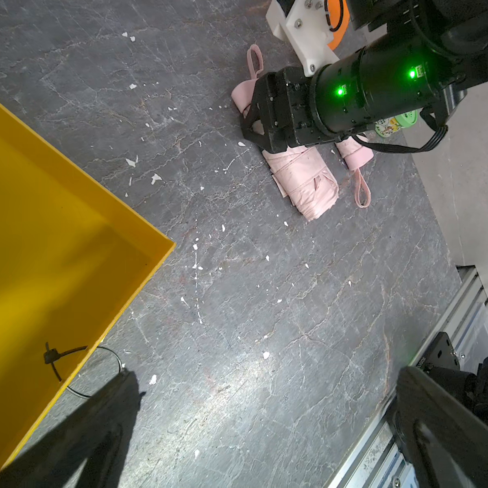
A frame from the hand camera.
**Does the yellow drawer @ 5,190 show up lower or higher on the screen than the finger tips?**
higher

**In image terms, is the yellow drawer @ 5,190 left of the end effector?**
yep

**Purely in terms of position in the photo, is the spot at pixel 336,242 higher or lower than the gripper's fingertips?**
higher

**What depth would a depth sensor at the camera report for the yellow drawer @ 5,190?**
about 19.8 centimetres

